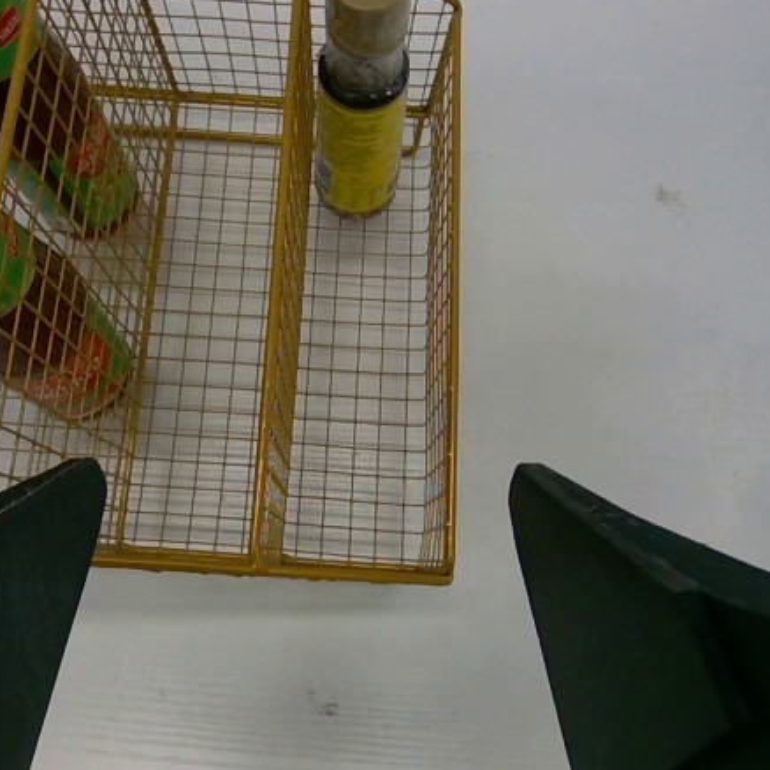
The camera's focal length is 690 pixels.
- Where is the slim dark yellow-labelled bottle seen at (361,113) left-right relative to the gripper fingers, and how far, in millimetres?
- Right: 16 millimetres.
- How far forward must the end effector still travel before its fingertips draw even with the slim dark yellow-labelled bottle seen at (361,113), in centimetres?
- ~17.8 centimetres.
